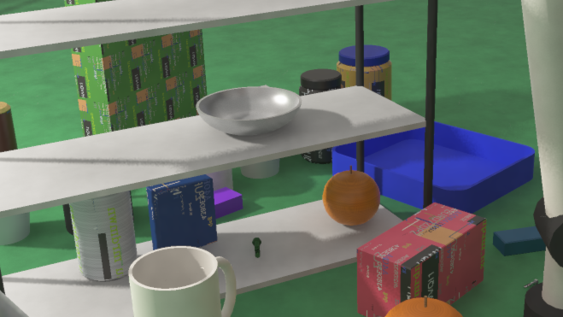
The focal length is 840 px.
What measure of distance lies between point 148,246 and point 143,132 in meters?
0.147

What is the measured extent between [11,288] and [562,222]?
578 millimetres

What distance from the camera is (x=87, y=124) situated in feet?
3.832

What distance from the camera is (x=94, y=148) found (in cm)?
90.1

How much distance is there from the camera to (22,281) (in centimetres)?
93.4

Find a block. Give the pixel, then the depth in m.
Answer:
(519,241), 0.953 m

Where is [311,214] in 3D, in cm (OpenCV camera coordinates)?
(3.8, 7.0, 106.3)

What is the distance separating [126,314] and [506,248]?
425mm

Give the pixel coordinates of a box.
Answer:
[182,213]

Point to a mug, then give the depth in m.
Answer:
[180,314], 0.713 m

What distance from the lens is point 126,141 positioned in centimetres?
91.6

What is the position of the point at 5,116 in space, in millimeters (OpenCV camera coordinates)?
(-365, -55, 1105)

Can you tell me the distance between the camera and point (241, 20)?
2.629 ft

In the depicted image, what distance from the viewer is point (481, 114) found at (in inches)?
54.91

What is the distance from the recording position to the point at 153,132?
0.940 metres

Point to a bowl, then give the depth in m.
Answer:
[249,109], 0.974 m

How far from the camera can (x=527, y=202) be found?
3.551 ft

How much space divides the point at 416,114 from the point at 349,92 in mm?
114
